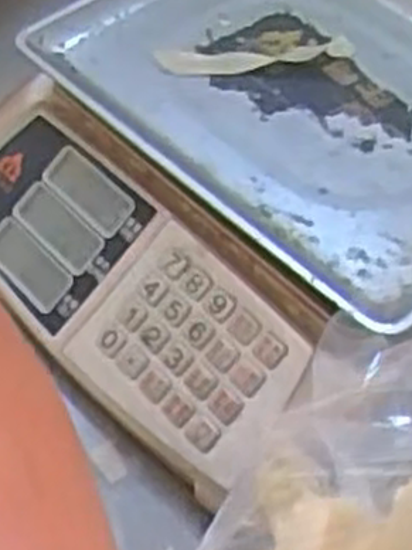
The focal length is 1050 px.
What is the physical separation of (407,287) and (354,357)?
54 mm

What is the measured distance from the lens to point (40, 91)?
706 millimetres

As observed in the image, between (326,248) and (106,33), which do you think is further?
(106,33)

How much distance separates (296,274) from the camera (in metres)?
0.564

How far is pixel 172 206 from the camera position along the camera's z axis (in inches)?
25.11

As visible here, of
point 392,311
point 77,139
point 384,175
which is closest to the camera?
point 392,311

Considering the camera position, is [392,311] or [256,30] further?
[256,30]

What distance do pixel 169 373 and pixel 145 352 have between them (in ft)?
0.067

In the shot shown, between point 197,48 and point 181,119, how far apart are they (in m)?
0.067

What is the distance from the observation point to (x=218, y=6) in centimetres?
72.3

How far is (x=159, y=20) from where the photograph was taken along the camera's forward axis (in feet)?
2.388

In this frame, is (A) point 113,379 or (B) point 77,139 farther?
(B) point 77,139

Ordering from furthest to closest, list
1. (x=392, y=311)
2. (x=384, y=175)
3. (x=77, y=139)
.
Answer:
(x=77, y=139) > (x=384, y=175) > (x=392, y=311)

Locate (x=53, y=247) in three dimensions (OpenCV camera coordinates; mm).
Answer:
(-97, -18, 675)

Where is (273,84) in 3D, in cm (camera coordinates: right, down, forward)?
(4.4, -12.5, 67.7)

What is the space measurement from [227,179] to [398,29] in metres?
0.183

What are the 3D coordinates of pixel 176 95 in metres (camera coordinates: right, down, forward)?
(-0.019, -0.116, 0.674)

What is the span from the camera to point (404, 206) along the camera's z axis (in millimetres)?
601

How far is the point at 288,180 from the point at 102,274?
129 mm

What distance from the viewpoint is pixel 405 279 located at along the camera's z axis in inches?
22.48

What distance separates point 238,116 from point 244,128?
0.039 feet

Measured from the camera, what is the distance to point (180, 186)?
0.626 meters

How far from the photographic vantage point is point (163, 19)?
0.729 metres
